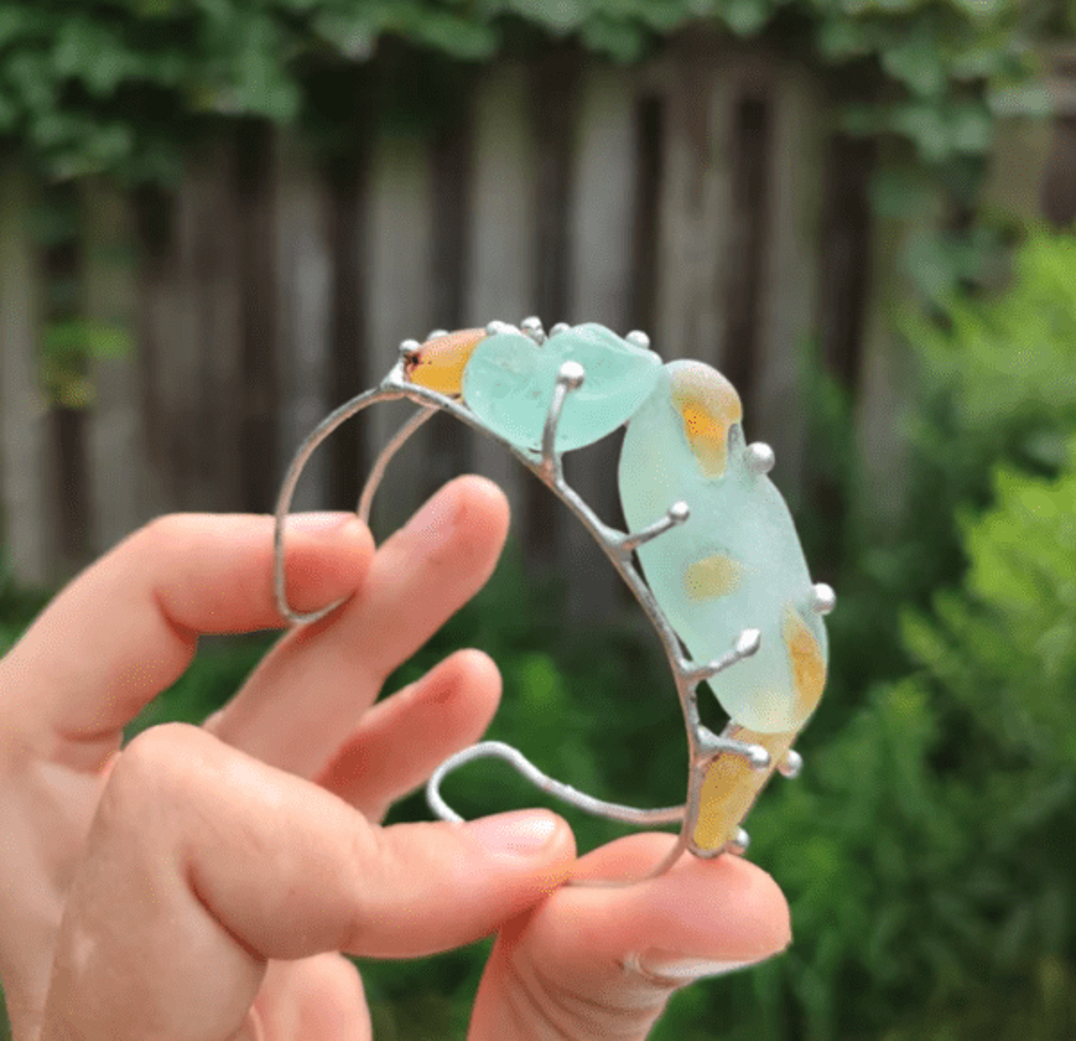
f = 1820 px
Does the point at column 468, row 862 sit beyond the 90 millimeters mark from the camera? Return JSON.
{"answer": true}
The yellow sea glass piece @ column 734, row 788 — depth? Answer in millimeters. Return JSON.
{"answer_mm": 202}
How far is the sea glass stone @ column 723, row 548 from where the picture was taken? Answer in millimeters. Return JSON.
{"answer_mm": 200}
Would you say the silver setting @ column 623, row 564 or the point at column 78, row 763 is farther from the camera? Return JSON.
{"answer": "point at column 78, row 763"}
i need the depth for the sea glass bracelet @ column 668, row 544
Answer in millimeters. Return JSON.
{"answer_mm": 200}
is the camera less than 100 millimeters away from the point at column 122, row 661
Return JSON.
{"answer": false}
How far does the camera sit from the point at column 694, row 666? Answer in millimeters. Return JSON.
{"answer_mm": 196}
Measure the straight-line distance from the silver setting @ column 623, row 564 to the sea glass stone @ column 723, row 548. Answer in millimeters. Return JSON.
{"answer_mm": 12}
